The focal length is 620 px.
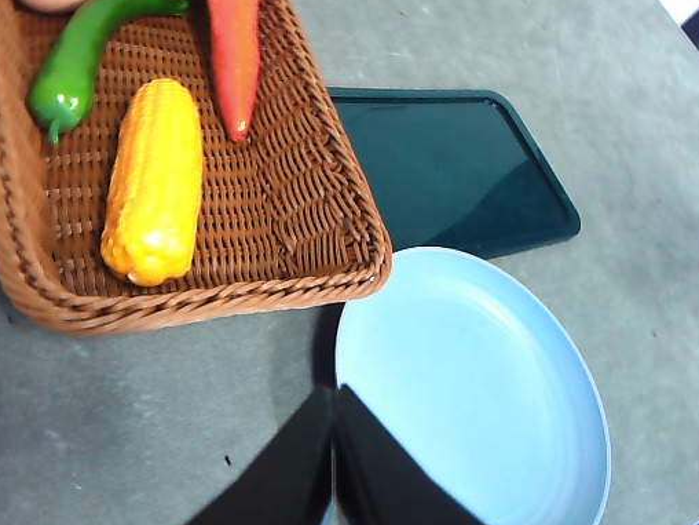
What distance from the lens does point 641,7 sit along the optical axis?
946 millimetres

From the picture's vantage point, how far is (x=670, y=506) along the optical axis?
45.4 cm

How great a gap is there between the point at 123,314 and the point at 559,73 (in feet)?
1.975

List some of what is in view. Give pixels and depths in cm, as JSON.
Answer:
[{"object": "corn", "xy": [157, 178], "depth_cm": 31.3}, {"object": "basket", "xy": [296, 196], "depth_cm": 38.9}, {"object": "green pepper", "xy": [83, 51], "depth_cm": 35.4}]

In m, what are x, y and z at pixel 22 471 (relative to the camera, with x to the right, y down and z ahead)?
(-0.144, 0.092, 0.275)

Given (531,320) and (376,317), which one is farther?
(531,320)

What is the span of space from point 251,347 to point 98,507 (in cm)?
11.3

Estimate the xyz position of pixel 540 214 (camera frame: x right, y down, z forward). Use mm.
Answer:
(166, -42, 549)

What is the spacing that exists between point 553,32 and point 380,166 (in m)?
0.404

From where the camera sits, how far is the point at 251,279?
36.7cm

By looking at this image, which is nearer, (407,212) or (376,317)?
(376,317)

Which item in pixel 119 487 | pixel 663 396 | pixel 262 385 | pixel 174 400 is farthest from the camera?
pixel 663 396

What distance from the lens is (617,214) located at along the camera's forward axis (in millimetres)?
614

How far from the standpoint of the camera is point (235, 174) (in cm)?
40.0

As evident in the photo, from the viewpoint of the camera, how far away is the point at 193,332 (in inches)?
13.66

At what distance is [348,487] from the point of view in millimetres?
98

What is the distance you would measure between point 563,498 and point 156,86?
35.0 centimetres

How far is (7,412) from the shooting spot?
28.4 centimetres
